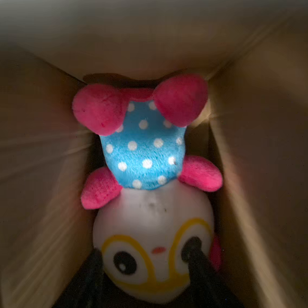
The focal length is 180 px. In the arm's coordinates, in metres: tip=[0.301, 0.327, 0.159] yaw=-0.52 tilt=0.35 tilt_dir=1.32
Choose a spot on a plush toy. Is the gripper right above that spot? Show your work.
Plush toy: pixel (143, 150)
Going straight down, the gripper lands at: (147, 208)
Error right in the image ≈ -0.003 m
Error up in the image ≈ 0.044 m
Image right, in the arm's axes = (cos(yaw), sin(yaw)) = (cos(-0.52), sin(-0.52)) = (0.868, -0.497)
Image up, in the arm's axes = (-sin(yaw), cos(yaw)) = (0.497, 0.868)
Move = error right · image right + error up · image up = -0.003 · (0.868, -0.497) + 0.044 · (0.497, 0.868) = (0.019, 0.040) m
Goal = tip + move = (0.301, 0.327) + (0.019, 0.040) = (0.320, 0.367) m
Length of the move = √(0.019² + 0.040²) = 0.044 m
Lined up (within 0.02 m)? 0.044 ≥ 0.02, so no
